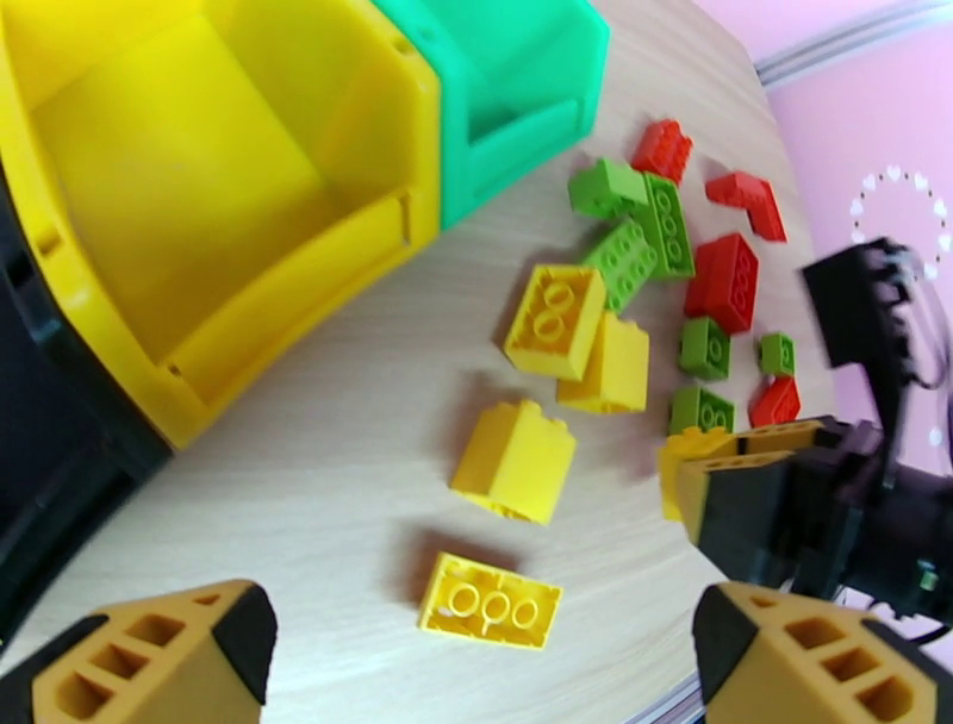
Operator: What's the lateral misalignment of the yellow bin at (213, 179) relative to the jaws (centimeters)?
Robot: Should be 10.6 centimeters to the left.
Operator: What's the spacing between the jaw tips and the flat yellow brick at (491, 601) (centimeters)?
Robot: roughly 11.3 centimeters
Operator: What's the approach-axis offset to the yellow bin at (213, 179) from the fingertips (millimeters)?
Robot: Around 122 millimeters to go.
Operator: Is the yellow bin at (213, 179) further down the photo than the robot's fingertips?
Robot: No.
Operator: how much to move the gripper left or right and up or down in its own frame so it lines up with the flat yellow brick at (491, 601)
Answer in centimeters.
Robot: You'd move 0.2 centimeters to the right and 8.9 centimeters down.
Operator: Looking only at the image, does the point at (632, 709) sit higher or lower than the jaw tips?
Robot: In the image, the point at (632, 709) appears lower than the jaw tips.
